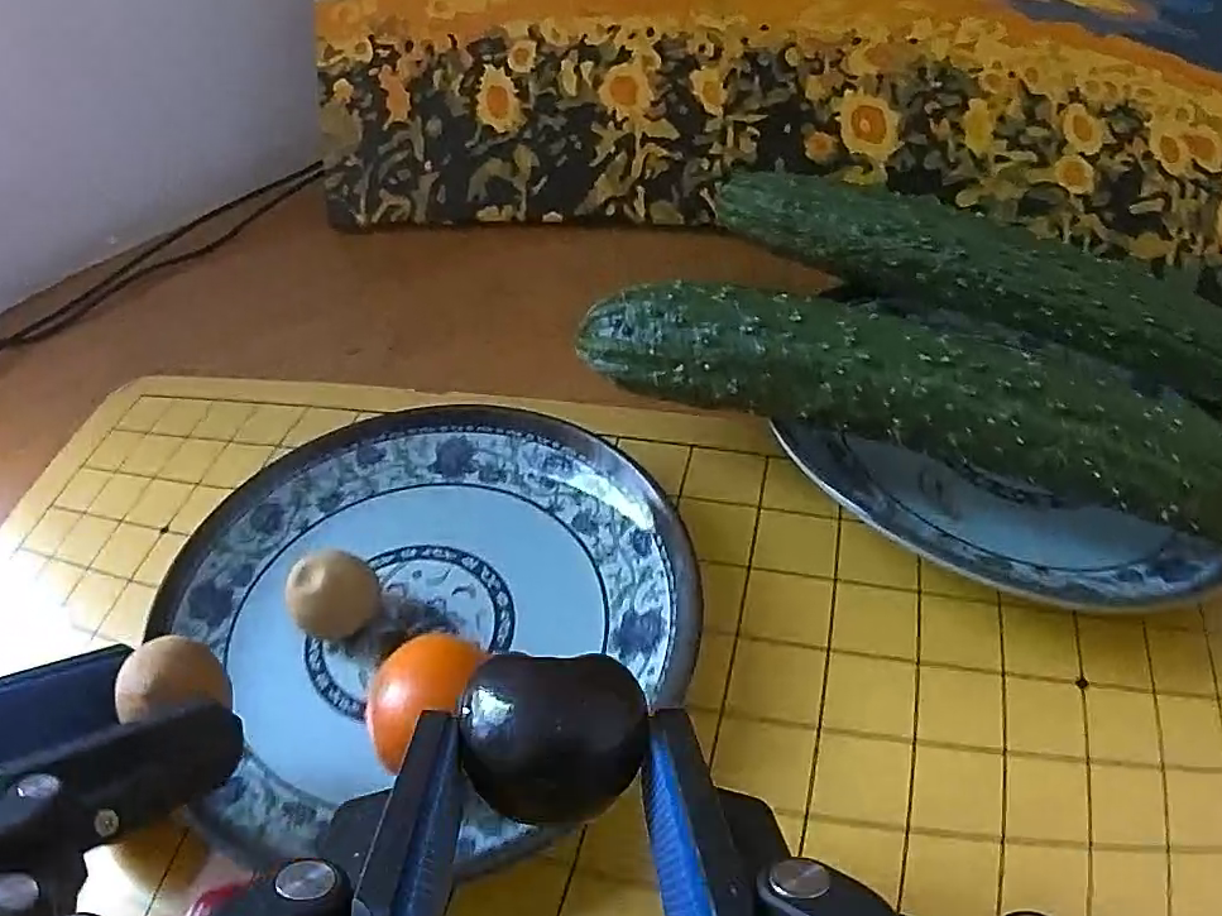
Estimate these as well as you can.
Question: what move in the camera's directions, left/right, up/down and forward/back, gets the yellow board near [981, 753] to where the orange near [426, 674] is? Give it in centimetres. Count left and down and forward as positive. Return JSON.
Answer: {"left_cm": 12.6, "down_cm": -2.3, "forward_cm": -0.4}

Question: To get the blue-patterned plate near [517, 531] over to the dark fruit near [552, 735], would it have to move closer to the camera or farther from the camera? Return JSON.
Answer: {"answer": "closer"}

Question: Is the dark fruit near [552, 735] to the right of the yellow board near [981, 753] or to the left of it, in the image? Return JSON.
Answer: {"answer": "left"}

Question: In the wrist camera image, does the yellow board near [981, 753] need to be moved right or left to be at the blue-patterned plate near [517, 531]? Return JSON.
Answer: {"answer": "left"}

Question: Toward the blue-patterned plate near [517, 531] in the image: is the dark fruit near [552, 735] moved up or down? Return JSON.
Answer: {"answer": "up"}

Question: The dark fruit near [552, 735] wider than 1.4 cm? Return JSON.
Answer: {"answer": true}

